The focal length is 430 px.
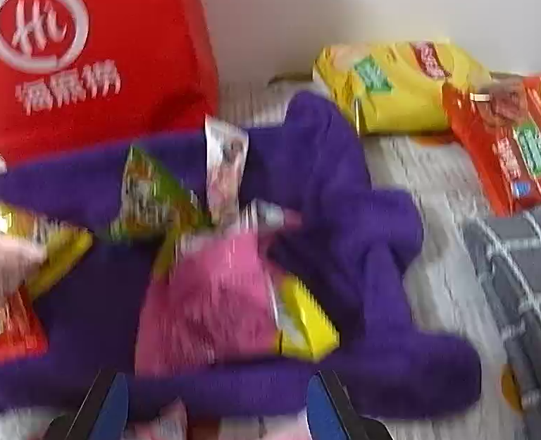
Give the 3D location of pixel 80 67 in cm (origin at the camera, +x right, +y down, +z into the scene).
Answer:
(-14.8, -12.8, 31.2)

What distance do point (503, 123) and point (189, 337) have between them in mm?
275

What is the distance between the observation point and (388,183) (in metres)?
0.34

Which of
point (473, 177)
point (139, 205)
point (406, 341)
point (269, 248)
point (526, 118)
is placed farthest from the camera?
point (473, 177)

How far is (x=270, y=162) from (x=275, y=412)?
0.635ft

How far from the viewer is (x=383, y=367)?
7.64 inches

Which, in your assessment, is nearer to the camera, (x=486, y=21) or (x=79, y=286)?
(x=79, y=286)

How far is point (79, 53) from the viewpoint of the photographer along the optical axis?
0.30 meters

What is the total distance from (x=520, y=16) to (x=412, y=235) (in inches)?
14.67

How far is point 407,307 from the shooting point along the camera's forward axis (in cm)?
21.6

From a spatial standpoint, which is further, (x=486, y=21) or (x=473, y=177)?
(x=486, y=21)

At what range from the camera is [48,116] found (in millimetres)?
347

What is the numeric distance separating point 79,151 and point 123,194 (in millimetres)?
104

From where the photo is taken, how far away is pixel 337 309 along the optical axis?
24.9 centimetres

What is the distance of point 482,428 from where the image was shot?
0.20 m

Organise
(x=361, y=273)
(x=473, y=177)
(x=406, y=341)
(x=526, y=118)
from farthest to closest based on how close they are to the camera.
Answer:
1. (x=473, y=177)
2. (x=526, y=118)
3. (x=361, y=273)
4. (x=406, y=341)

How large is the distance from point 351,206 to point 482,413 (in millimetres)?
149

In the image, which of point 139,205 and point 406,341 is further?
point 139,205

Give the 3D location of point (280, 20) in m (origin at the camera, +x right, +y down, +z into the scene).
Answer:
(0.015, -0.209, 0.422)

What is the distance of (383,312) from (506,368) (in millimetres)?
89

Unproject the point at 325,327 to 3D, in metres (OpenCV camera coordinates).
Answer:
(0.028, 0.052, 0.208)

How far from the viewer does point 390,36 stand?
1.443 ft

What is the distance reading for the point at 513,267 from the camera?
23.0 centimetres
